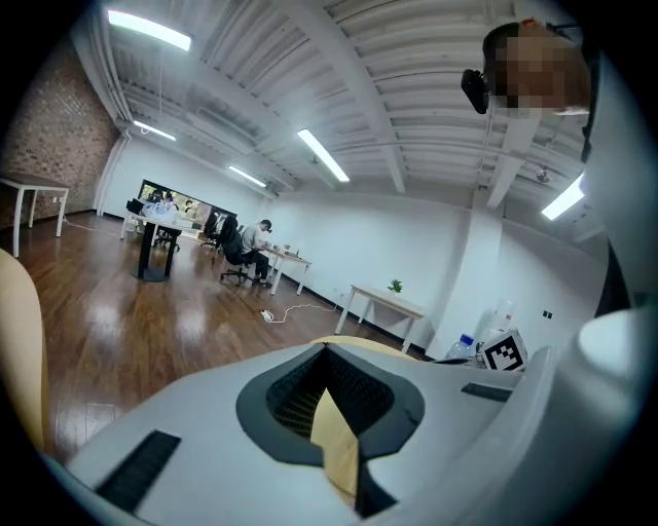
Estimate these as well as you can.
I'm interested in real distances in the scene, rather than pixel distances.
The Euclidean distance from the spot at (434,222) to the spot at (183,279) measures 13.0 ft.
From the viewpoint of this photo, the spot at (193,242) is 12.3 ft away.
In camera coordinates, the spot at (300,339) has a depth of 5.3 ft.
